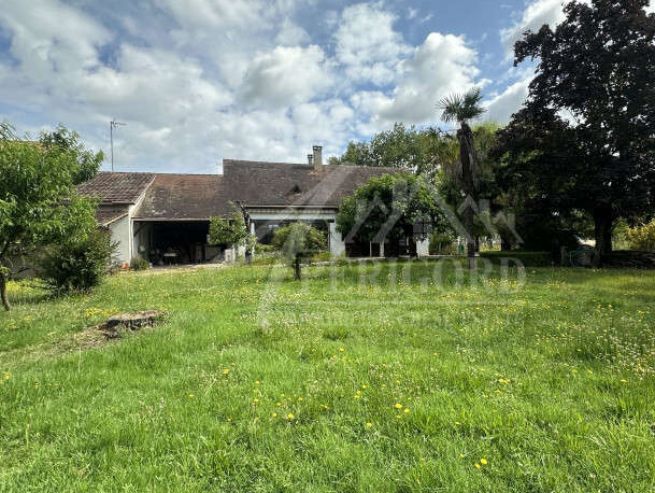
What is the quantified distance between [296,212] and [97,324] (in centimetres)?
1598

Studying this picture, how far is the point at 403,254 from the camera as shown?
65.4ft

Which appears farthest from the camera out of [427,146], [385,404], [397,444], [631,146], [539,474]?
[427,146]

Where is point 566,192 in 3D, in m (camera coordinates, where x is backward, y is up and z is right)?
(-13.34, 2.50, 11.10)

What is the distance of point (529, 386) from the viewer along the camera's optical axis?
303 cm

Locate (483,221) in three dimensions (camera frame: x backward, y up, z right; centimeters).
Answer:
(-1609, 135, 852)

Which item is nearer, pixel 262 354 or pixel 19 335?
pixel 262 354

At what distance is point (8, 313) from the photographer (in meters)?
8.40

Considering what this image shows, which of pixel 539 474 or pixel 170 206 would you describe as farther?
pixel 170 206

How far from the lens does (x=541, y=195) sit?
14319mm

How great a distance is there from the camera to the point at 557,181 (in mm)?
13623

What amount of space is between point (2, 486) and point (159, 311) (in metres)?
4.70

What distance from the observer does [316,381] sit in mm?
3577

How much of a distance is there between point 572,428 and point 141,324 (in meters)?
6.58

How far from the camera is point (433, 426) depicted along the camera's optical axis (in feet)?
8.36

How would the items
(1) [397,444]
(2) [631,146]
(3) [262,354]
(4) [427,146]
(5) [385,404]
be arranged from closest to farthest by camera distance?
(1) [397,444] → (5) [385,404] → (3) [262,354] → (2) [631,146] → (4) [427,146]

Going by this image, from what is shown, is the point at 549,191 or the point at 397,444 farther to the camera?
the point at 549,191

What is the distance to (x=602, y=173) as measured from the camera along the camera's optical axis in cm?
1192

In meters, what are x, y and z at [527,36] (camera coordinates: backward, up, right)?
(-14.59, 10.42, 10.05)

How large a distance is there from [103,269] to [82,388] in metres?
8.04

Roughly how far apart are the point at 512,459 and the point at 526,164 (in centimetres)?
1613

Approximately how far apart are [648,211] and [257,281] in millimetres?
16934

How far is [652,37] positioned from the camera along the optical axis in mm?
11833
